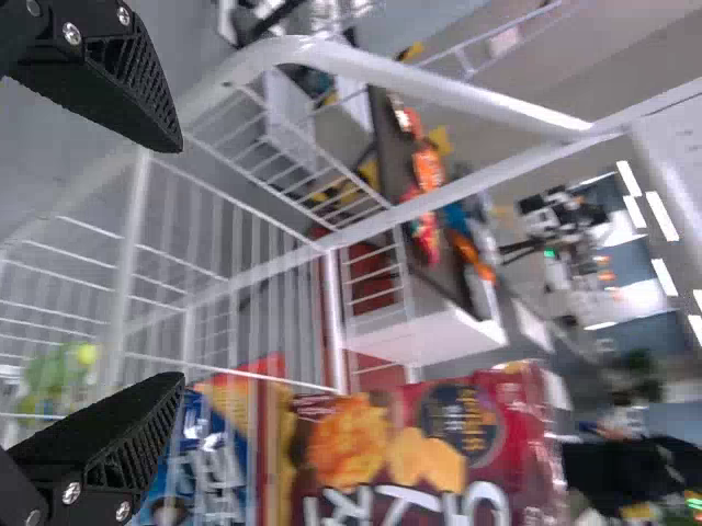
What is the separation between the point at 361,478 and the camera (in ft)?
1.066

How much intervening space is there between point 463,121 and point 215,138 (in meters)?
1.157

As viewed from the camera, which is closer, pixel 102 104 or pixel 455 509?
pixel 102 104

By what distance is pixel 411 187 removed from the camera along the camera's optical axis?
4.463 ft

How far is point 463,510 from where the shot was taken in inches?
12.51

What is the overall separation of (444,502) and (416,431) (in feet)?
0.175

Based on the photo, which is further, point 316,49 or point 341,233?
point 341,233

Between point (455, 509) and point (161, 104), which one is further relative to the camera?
point (455, 509)

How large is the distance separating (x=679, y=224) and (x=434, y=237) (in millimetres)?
1028

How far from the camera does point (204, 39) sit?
2.011 metres

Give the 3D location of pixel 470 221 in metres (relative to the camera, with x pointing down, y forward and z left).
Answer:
(-0.148, 1.659, -0.437)

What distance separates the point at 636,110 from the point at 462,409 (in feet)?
0.991

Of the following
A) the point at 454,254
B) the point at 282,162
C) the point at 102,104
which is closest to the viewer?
the point at 102,104

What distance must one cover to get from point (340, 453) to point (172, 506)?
0.460 feet

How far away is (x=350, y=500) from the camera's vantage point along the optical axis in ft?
1.047

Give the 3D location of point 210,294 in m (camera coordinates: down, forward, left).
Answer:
(0.049, 0.626, 0.211)

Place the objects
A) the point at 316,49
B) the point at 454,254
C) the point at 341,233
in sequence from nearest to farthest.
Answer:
the point at 316,49 < the point at 341,233 < the point at 454,254

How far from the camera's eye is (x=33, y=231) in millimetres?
451

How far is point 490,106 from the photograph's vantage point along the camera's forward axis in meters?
0.351

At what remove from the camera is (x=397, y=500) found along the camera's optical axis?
0.318m

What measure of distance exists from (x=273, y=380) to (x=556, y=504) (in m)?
0.248

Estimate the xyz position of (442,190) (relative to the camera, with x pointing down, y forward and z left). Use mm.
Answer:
(-75, 463, -93)

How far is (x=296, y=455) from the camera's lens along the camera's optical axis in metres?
0.343
